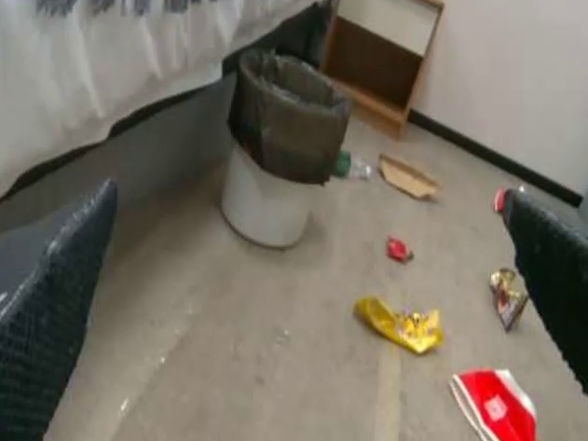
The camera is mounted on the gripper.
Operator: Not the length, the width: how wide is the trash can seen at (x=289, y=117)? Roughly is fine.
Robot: around 0.20 meters
